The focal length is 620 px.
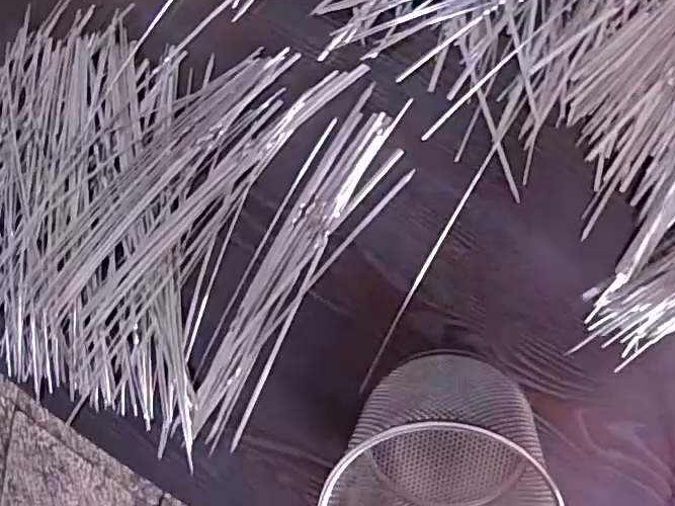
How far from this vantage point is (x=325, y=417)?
525 mm

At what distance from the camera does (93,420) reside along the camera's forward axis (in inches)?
22.66

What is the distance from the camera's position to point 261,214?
20.08 inches

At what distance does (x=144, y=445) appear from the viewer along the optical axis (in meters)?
0.57

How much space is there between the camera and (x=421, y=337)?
49.8cm

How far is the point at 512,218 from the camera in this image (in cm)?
46.6

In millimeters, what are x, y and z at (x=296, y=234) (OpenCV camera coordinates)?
(-33, -15, 503)

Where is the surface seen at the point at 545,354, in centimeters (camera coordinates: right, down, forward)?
(16.9, 8.2, 48.1)

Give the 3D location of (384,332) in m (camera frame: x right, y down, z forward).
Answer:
(0.038, 0.065, 0.502)

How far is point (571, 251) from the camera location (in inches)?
18.18

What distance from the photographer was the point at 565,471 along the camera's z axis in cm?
49.7

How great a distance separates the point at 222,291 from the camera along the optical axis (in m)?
0.53
